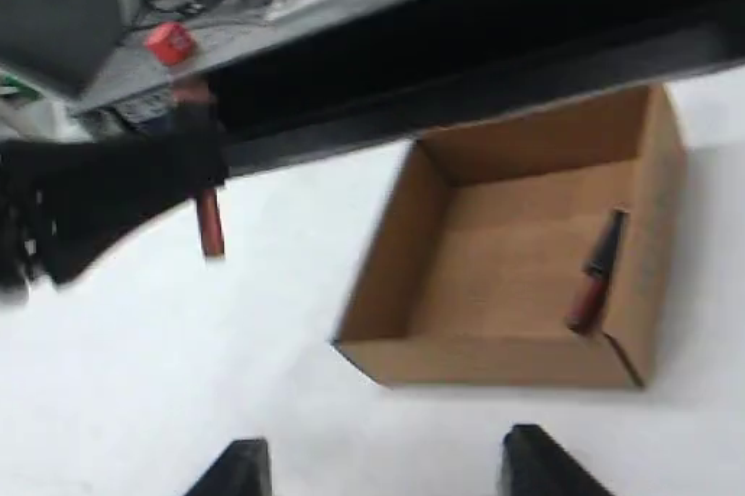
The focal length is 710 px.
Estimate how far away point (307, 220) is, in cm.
53.3
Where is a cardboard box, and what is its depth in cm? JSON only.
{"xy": [496, 211], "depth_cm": 43.7}
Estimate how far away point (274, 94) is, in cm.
69.0
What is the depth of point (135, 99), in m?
0.77
